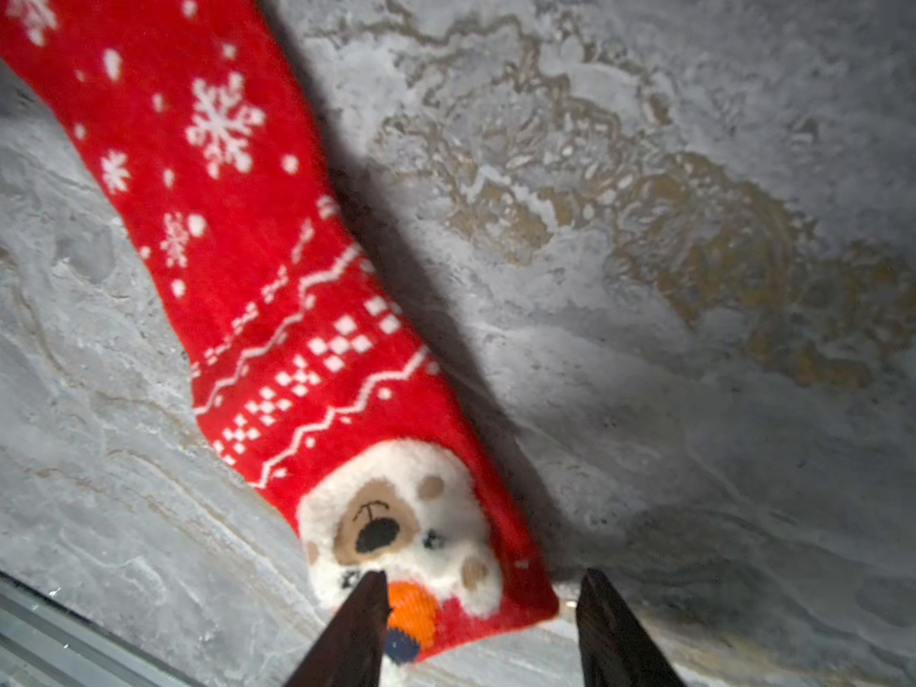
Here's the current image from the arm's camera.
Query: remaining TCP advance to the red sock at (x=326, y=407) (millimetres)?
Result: About 31 mm, forward only.
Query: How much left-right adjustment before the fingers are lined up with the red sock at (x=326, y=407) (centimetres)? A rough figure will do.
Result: Approximately 4 cm left.
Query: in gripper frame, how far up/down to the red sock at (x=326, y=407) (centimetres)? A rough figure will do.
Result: Shift 3 cm up.
